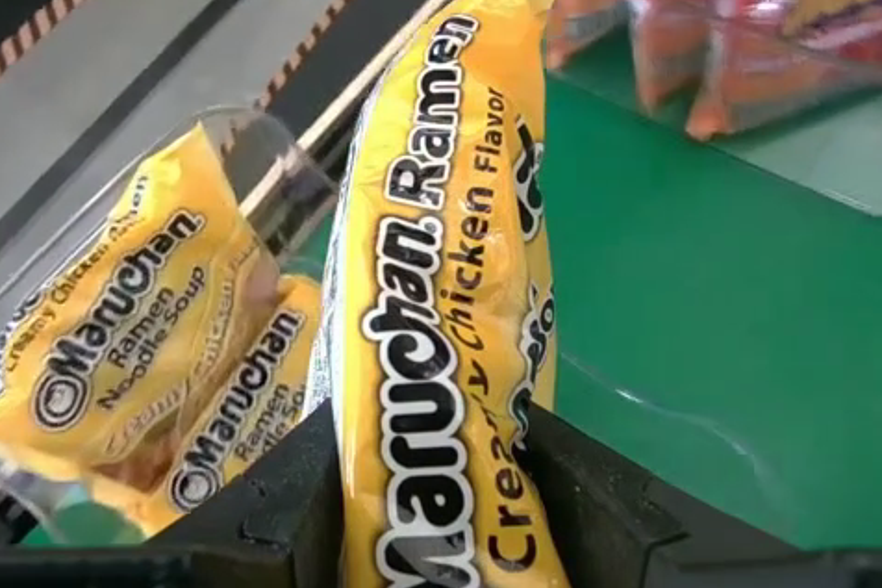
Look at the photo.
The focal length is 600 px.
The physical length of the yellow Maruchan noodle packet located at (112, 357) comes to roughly 13.4cm.
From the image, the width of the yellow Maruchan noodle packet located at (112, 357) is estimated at 7.8cm.
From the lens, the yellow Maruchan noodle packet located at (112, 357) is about 23.0cm away.
